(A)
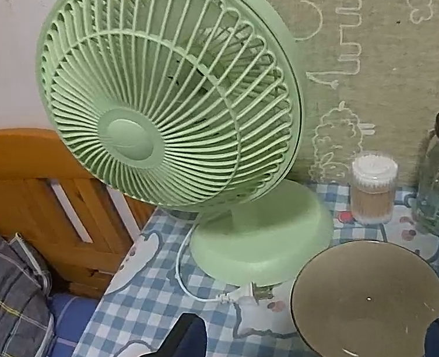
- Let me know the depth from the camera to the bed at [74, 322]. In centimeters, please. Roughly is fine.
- Close to 75 centimeters.
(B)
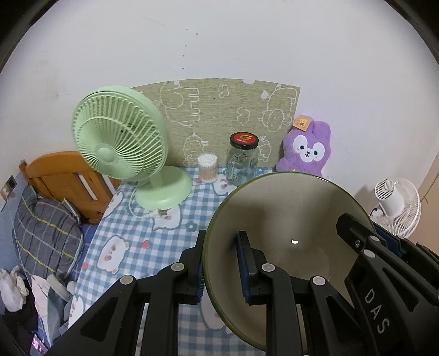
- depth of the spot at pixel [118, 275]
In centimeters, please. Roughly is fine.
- 28 centimeters from the camera.
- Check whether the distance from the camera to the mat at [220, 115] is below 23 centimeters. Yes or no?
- No.
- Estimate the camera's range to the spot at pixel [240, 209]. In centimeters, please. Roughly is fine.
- It's roughly 12 centimeters from the lens.
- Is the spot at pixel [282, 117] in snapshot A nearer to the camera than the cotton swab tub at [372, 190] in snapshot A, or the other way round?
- Going with the spot at pixel [282, 117] in snapshot A.
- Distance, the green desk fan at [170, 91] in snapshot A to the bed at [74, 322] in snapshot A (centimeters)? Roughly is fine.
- It's about 73 centimeters.
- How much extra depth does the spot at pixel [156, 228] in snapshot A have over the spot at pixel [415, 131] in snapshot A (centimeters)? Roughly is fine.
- Depth difference is 9 centimeters.
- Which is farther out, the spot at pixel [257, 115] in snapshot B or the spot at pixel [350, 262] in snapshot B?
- The spot at pixel [257, 115] in snapshot B is the farther one.
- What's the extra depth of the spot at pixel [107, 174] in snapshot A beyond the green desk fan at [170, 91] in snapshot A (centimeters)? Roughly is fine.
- 7 centimeters more distance.
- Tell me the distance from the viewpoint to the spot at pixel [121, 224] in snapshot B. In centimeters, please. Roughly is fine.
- Depth: 38 centimeters.
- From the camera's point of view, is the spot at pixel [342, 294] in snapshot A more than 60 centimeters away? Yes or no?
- No.
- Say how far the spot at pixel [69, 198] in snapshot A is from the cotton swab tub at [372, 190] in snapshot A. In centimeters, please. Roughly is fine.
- Roughly 56 centimeters in a straight line.
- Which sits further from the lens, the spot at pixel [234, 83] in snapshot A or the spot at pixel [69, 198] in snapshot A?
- It's the spot at pixel [69, 198] in snapshot A.
